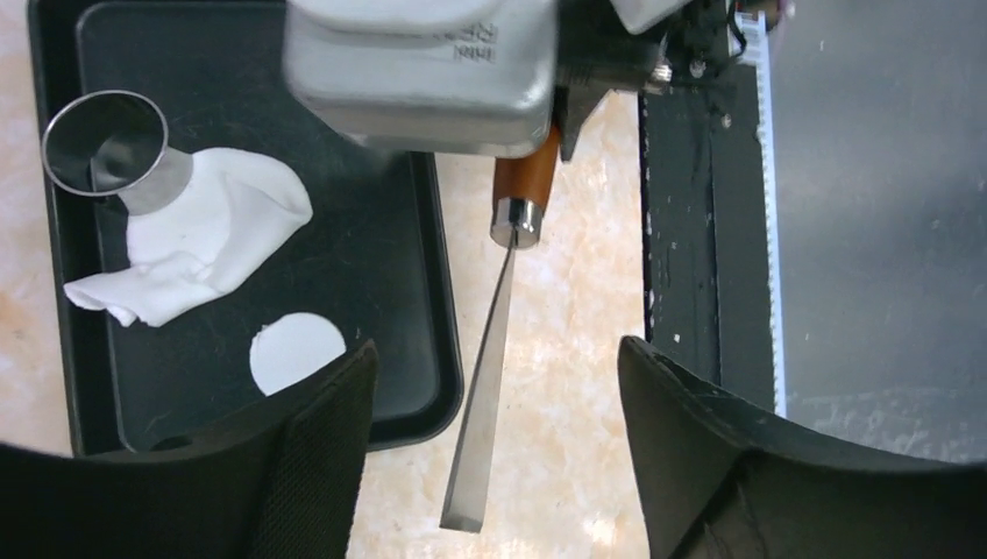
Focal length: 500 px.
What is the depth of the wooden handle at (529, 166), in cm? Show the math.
Physical size ≈ 2.3 cm
Edges: (495, 162), (554, 170)
Size in pixels = sqrt((554 - 495)^2 + (170 - 162)^2) = 60 px
Distance from the camera = focal length * physical size / size in pixels = 500 * 2.3 / 60 = 19.2 cm
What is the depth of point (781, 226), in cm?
45.1
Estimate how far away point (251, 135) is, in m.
0.356
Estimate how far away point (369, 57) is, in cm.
7.4
